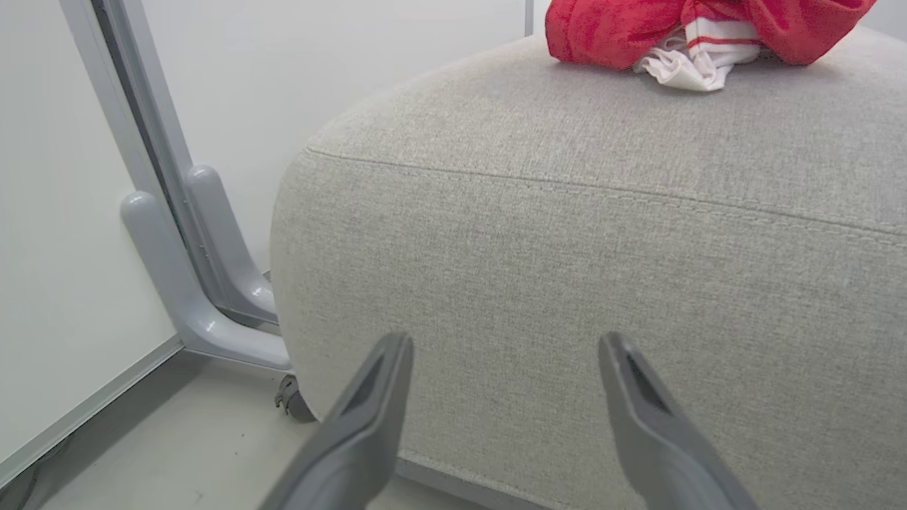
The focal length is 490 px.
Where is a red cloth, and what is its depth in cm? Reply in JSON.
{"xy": [621, 6], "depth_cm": 28.3}
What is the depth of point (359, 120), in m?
0.316
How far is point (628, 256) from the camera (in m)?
0.232
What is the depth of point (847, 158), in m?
0.224
